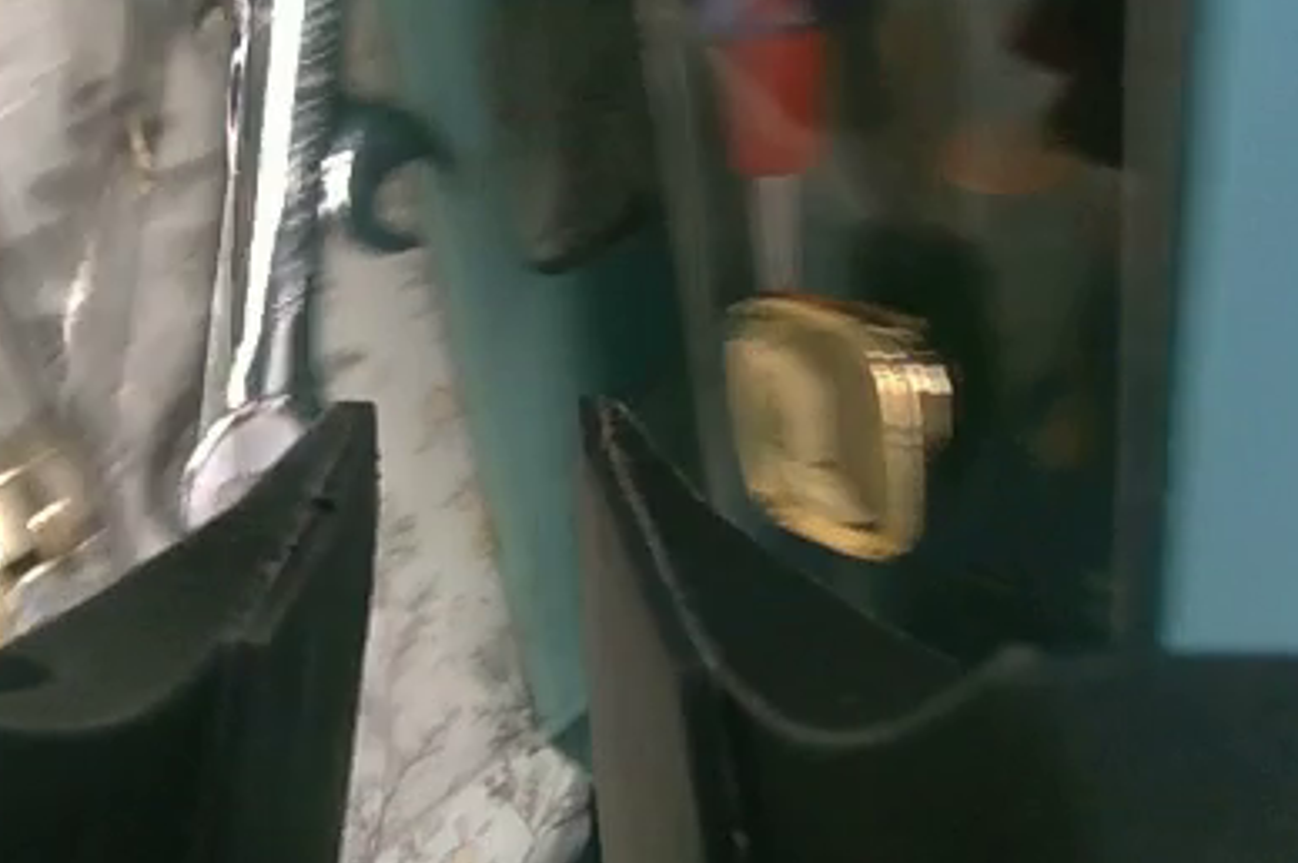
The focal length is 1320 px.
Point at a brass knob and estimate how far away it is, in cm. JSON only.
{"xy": [838, 389], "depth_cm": 17.2}
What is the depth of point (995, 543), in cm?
18.8
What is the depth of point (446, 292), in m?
0.289
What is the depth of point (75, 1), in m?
0.224
